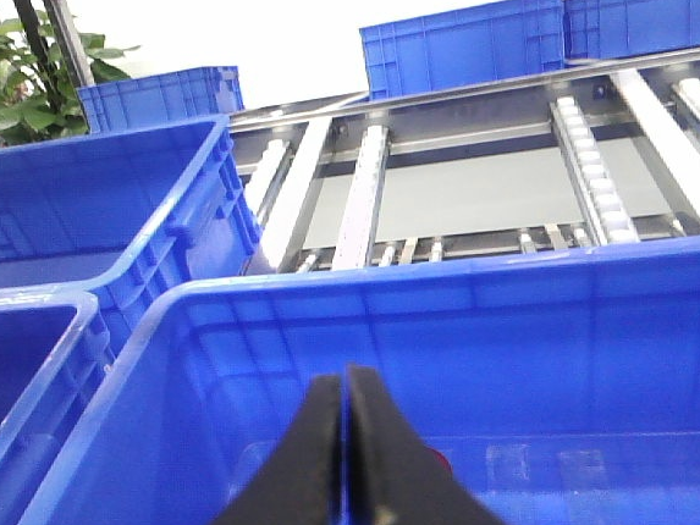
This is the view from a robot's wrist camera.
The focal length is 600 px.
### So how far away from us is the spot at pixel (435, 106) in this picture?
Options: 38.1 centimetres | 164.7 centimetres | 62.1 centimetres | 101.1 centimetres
101.1 centimetres

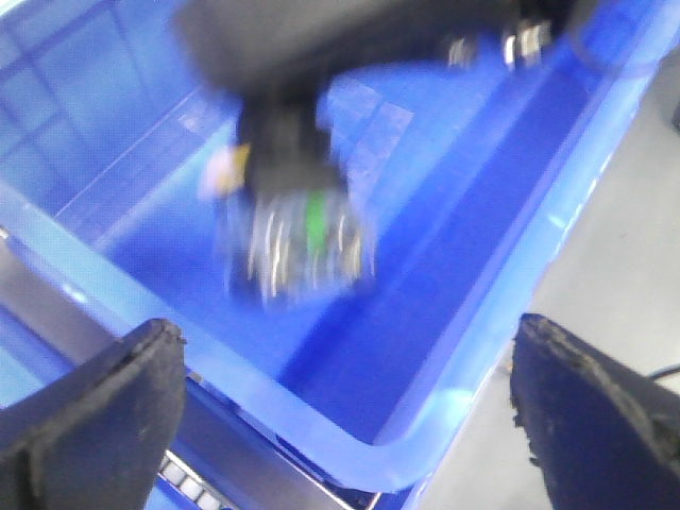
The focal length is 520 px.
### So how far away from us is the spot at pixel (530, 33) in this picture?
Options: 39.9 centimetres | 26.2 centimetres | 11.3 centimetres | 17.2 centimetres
17.2 centimetres

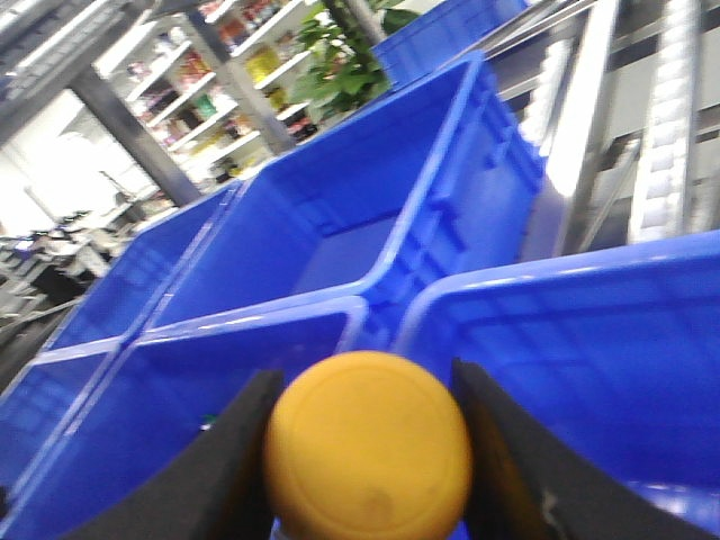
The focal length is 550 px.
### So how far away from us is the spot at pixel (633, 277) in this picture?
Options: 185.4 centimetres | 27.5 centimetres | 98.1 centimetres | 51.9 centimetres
27.5 centimetres

